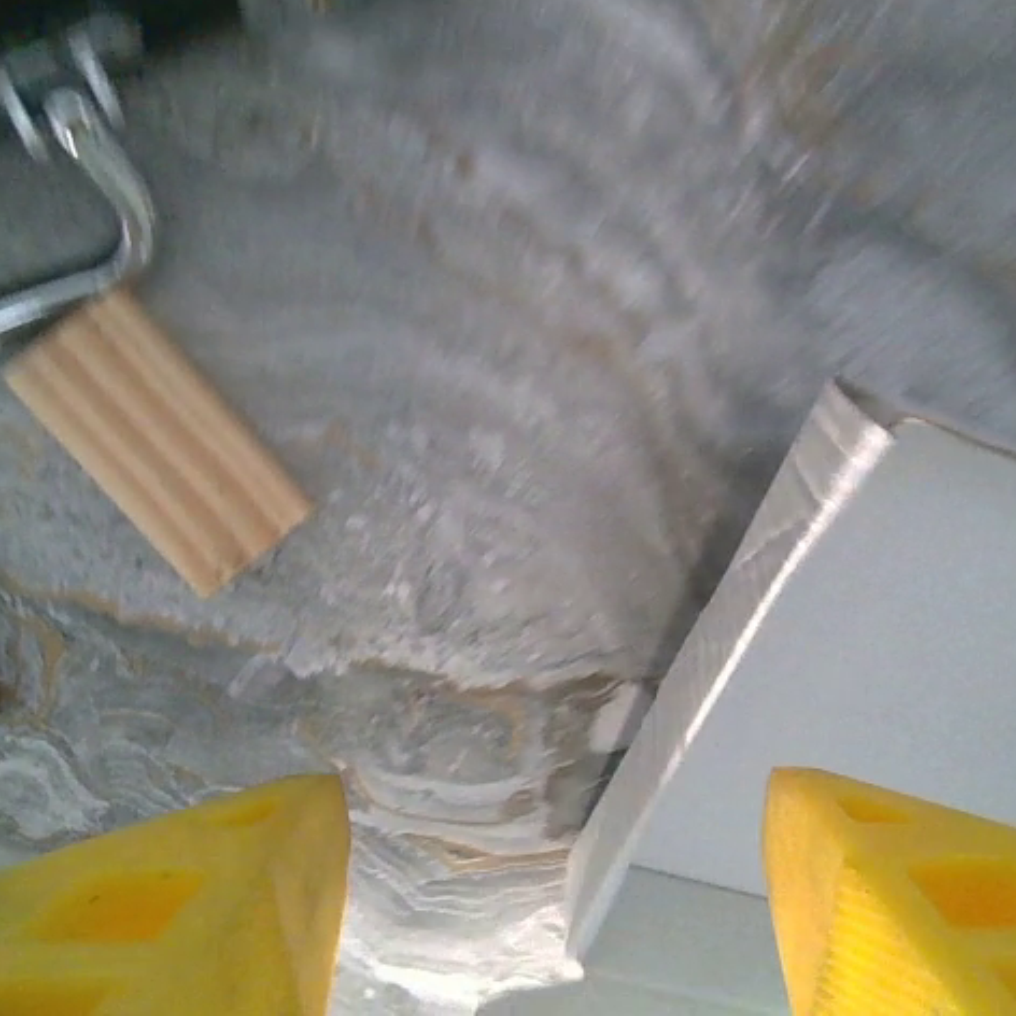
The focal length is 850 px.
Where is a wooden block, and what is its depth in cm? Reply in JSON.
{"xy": [121, 397], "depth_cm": 17.0}
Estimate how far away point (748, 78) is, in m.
0.202
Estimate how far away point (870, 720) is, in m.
0.213
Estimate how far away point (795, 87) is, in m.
0.204
